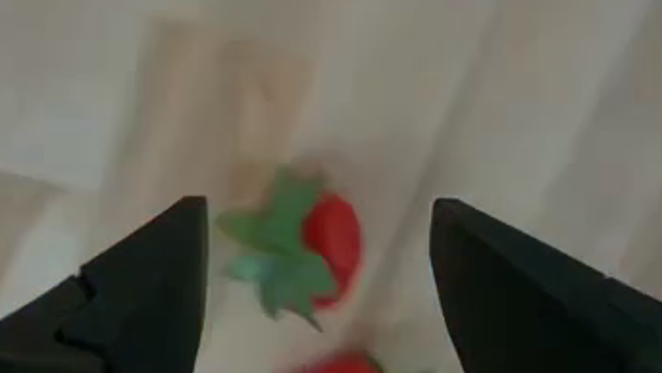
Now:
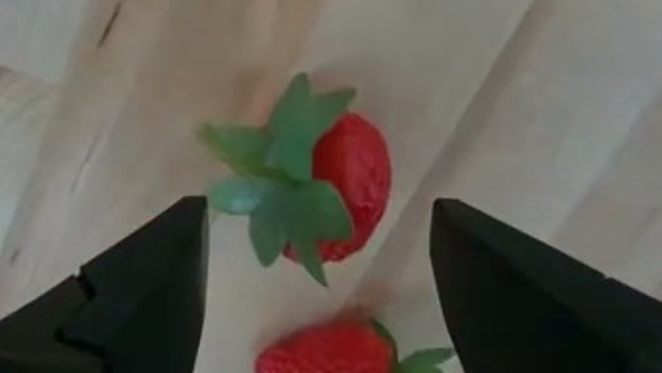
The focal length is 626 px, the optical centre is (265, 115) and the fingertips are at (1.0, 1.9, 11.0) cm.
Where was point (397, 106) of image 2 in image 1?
[363, 181]
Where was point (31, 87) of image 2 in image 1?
[74, 197]
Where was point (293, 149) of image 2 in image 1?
[284, 224]
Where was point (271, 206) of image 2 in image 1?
[271, 272]
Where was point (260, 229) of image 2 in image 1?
[264, 291]
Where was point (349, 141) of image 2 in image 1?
[327, 215]
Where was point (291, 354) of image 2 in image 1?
out of view
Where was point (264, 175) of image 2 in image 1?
[264, 250]
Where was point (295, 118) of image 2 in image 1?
[283, 201]
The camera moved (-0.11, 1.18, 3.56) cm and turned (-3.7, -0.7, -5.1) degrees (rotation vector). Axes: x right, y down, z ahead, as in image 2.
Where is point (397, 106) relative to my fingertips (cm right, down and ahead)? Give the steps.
Same point in image 1: (363, 181)
Lens distortion: small
Corrected for the turn = (363, 181) rotated by (3.7, 0.7, 5.1) degrees = (366, 149)
Parallax in y = 149 - 106 = 43 px
Pixels from centre = 149 - 115 = 34 px
Depth = (focal length * move down - pixels from centre * move ahead) / parallax = (626 * 1.18 - 34 * 3.56) / 43 = (738.68 - 121.04) / 43 = 617.64 / 43 = 14.4 cm
Right of the camera = (x - centre x) * depth / focal length = (397 - 265) * 14.4 / 626 = 3.0 cm
Down from the camera = (y - centre y) * depth / focal length = (106 - 115) * 14.4 / 626 = -0.2 cm
Offset = (right, down, depth) - fingertips = (3.0, -0.2, 14.4) - (1.0, 1.9, 11.0) = (2.0, -2.1, 3.4) cm
Between the fingers? no
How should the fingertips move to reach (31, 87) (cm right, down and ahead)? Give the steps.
Same point in image 1: (74, 197)
Lens distortion: small
Corrected for the turn = (74, 197) rotated by (3.7, 0.7, 5.1) degrees = (79, 139)
Parallax in y = 139 - 87 = 52 px
Pixels from centre = 139 - 115 = 24 px
Depth = (focal length * move down - pixels from centre * move ahead) / parallax = (626 * 1.18 - 24 * 3.56) / 52 = (738.68 - 85.44) / 52 = 653.24 / 52 = 12.6 cm
Right of the camera = (x - centre x) * depth / focal length = (31 - 265) * 12.6 / 626 = -4.7 cm
Down from the camera = (y - centre y) * depth / focal length = (87 - 115) * 12.6 / 626 = -0.6 cm
Offset = (right, down, depth) - fingertips = (-4.7, -0.6, 12.6) - (1.0, 1.9, 11.0) = (-5.7, -2.5, 1.6) cm
Between the fingers? no
